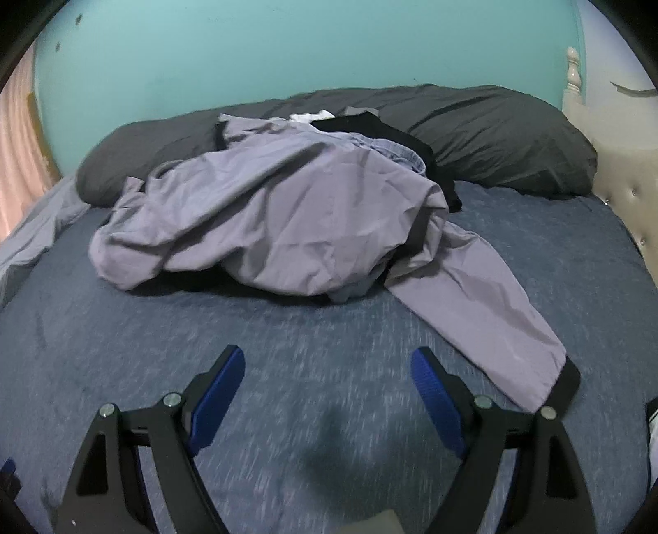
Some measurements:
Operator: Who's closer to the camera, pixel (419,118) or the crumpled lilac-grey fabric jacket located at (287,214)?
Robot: the crumpled lilac-grey fabric jacket located at (287,214)
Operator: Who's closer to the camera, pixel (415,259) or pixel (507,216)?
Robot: pixel (415,259)
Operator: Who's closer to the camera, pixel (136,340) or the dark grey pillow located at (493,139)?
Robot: pixel (136,340)
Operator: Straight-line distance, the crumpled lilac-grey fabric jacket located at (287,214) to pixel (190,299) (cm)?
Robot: 19.7cm
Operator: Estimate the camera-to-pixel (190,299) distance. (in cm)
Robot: 34.4cm
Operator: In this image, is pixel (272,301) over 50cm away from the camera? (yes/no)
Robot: no
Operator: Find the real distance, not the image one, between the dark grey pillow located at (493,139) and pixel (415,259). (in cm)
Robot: 48.3cm
